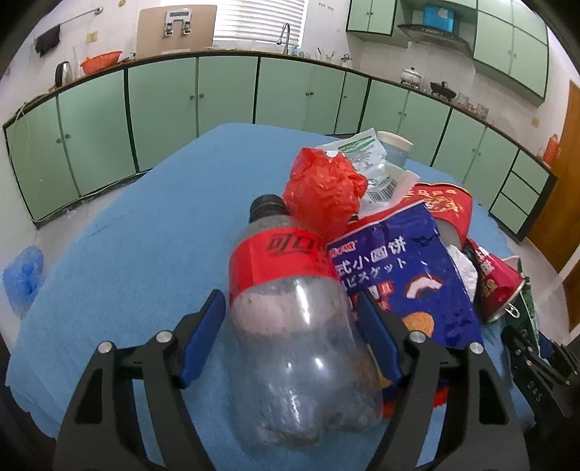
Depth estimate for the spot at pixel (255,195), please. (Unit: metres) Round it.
about 0.24 m

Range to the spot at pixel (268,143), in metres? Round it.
about 0.37 m

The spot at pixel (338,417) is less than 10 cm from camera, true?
yes

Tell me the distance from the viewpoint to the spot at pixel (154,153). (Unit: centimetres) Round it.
about 114 cm

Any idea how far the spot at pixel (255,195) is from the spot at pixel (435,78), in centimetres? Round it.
about 284 cm

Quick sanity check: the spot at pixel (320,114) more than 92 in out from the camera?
no

